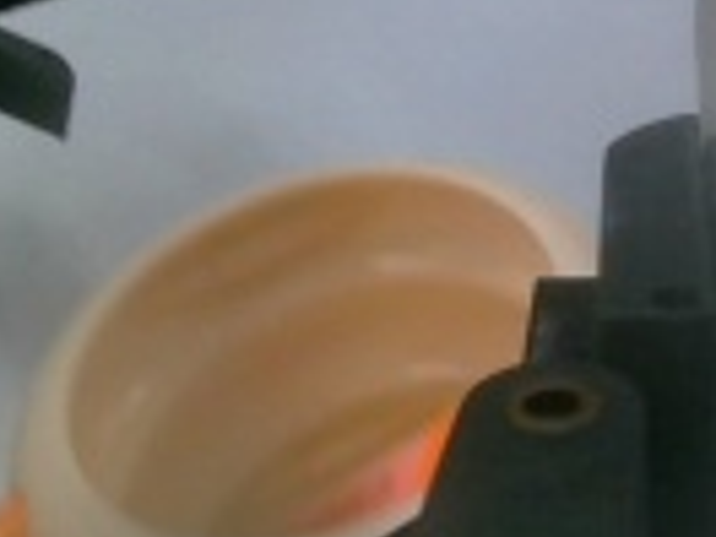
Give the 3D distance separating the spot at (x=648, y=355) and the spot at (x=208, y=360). Approximately 17 centimetres
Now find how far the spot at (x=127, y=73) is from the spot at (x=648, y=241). Approximately 40 centimetres
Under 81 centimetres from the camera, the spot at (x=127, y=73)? Yes
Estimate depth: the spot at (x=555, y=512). Approximately 6 centimetres
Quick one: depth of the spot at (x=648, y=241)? Approximately 8 centimetres
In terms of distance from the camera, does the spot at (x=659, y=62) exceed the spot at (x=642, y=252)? Yes
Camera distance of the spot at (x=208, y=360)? Approximately 24 centimetres
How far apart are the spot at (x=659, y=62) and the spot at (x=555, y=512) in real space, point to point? Approximately 35 centimetres
